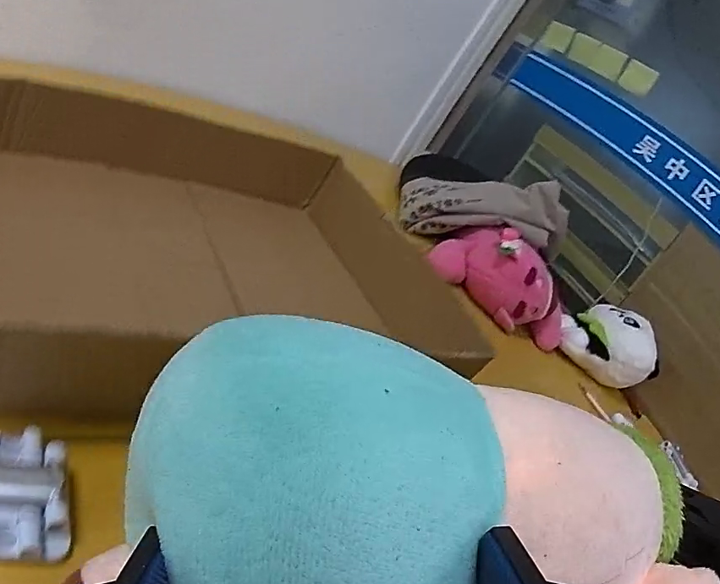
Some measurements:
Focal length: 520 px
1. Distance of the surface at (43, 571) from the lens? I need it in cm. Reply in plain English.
The distance from the camera to the surface at (43, 571) is 17.6 cm.
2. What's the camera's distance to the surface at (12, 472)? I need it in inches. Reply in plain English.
The estimated depth of the surface at (12, 472) from the camera is 7.4 in.
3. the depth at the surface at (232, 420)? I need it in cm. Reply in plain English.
From the viewpoint of this photo, the surface at (232, 420) is 11.2 cm away.
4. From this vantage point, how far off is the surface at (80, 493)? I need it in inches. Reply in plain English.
Looking through the camera, the surface at (80, 493) is about 8.7 in away.
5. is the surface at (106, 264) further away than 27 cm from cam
Yes
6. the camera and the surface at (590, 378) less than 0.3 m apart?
No
